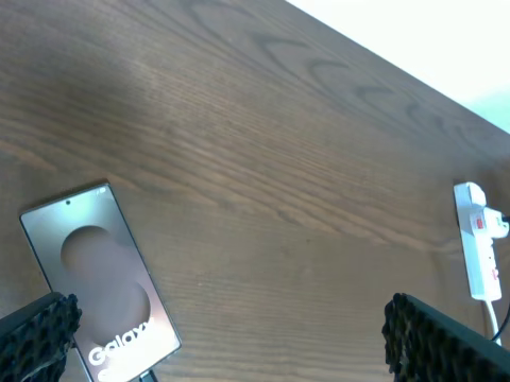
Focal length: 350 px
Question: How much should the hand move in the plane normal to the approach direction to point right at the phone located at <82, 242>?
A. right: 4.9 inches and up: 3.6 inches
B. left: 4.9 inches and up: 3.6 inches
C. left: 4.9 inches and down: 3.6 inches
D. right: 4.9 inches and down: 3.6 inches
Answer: C

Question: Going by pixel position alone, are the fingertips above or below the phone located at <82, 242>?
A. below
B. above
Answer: A

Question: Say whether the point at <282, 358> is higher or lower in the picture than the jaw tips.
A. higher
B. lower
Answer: B

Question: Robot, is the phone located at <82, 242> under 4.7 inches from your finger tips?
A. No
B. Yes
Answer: A

